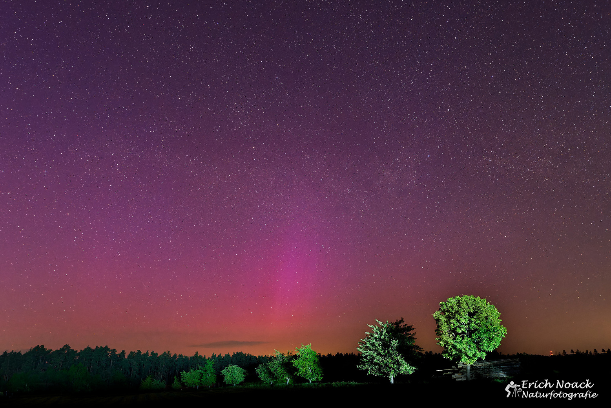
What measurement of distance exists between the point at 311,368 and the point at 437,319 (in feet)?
120

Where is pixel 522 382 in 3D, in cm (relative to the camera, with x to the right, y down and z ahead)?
(1280, 1047, 1850)

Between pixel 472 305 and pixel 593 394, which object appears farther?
pixel 472 305

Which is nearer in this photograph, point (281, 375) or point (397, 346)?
point (397, 346)

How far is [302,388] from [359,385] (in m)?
8.11

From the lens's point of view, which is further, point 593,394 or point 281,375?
point 281,375

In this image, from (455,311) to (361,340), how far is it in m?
15.2

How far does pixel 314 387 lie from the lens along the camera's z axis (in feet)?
136

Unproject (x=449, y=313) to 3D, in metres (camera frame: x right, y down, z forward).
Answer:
(17.77, 13.37, 38.62)

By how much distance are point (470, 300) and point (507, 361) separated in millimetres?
9148

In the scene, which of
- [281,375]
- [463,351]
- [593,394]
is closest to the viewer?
[593,394]

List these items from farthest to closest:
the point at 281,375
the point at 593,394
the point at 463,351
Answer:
the point at 281,375, the point at 463,351, the point at 593,394

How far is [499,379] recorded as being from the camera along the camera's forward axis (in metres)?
32.7

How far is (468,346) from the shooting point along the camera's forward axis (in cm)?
3700

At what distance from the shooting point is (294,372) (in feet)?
221

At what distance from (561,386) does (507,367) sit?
2663 centimetres

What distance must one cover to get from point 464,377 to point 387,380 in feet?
36.2

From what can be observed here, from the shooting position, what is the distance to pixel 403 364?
41.9 metres

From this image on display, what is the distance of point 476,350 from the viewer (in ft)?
121

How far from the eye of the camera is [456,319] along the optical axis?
37.8 metres

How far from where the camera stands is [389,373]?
42335 millimetres

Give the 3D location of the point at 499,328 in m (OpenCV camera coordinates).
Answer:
(22.76, 14.49, 36.74)

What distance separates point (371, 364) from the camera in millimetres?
44345
